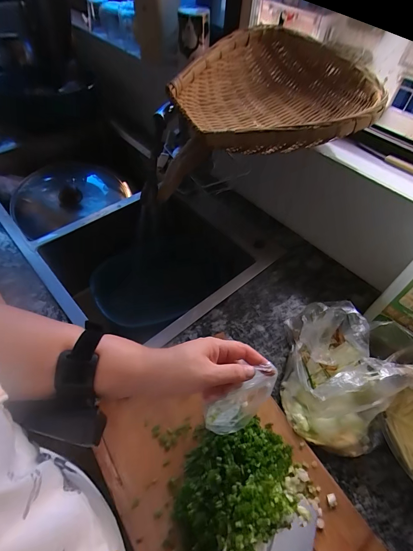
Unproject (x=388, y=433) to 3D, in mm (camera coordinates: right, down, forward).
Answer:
(258, 223, 424)

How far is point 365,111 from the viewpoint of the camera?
49.0 cm

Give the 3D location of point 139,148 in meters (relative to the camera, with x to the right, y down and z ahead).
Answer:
(-0.202, -0.386, 0.907)

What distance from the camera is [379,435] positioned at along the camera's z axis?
430 mm

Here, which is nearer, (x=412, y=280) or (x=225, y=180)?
(x=412, y=280)

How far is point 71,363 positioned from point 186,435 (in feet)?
0.740

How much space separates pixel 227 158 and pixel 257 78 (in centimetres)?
27.9

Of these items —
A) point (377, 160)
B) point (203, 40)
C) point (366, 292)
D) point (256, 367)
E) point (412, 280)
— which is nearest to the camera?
point (256, 367)

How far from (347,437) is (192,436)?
0.218 m

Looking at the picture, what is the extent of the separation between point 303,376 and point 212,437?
166 millimetres

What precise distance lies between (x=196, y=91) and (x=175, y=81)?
8.1 cm

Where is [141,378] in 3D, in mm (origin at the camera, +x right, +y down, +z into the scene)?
(-65, 103, 299)

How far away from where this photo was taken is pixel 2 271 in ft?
2.067

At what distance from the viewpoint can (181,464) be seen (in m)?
0.406

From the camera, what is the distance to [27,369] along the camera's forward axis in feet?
0.936

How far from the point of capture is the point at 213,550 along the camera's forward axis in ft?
1.166

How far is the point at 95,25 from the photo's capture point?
92.4 centimetres

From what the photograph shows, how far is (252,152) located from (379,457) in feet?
1.726

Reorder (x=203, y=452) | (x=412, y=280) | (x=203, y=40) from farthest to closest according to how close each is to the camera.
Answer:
(x=203, y=40) → (x=412, y=280) → (x=203, y=452)

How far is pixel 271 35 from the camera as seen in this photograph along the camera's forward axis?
0.645m

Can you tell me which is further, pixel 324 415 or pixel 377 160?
pixel 377 160

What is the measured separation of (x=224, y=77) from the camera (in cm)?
64.7

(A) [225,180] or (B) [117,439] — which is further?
(A) [225,180]
